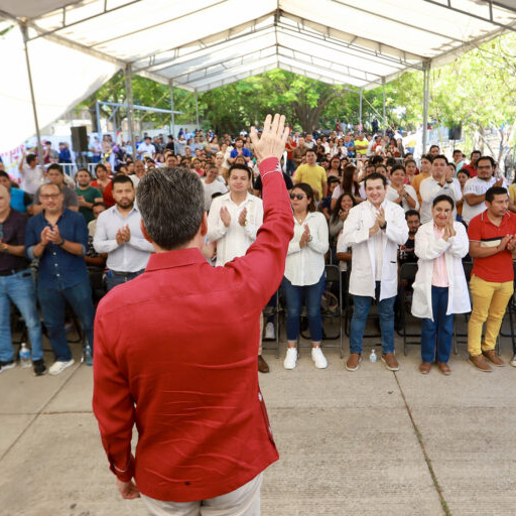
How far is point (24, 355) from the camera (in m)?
5.121
